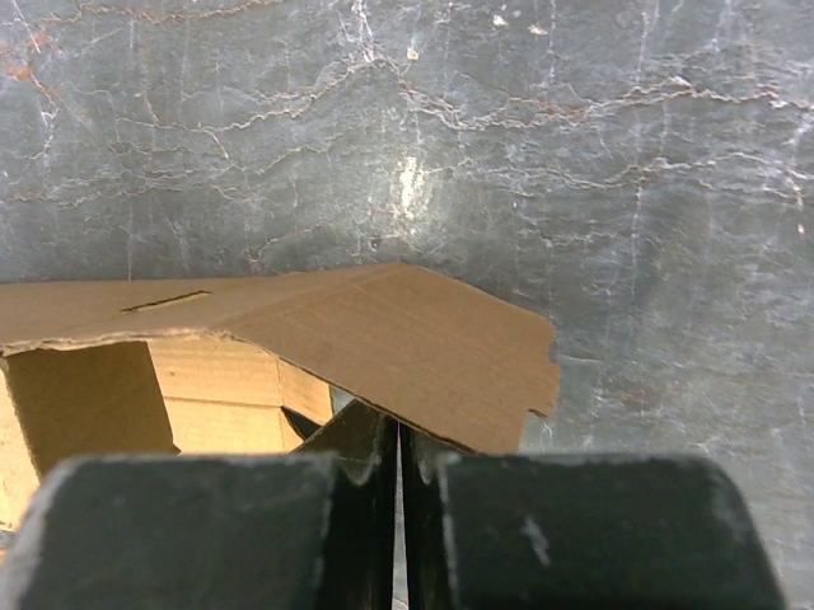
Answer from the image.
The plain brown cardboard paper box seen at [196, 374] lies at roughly 7.8in from the camera.
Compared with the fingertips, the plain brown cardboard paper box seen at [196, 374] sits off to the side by 3.2in to the left.
